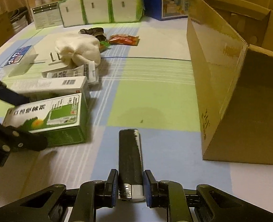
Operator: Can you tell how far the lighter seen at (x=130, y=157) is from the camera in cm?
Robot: 16.3 centimetres
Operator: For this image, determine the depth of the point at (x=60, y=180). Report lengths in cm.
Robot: 16.4 centimetres
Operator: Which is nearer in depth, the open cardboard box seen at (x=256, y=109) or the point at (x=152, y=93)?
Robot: the open cardboard box seen at (x=256, y=109)
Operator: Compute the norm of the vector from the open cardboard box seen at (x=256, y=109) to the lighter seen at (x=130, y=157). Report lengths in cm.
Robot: 12.0 centimetres
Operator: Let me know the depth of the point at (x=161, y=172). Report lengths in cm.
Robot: 17.1 centimetres
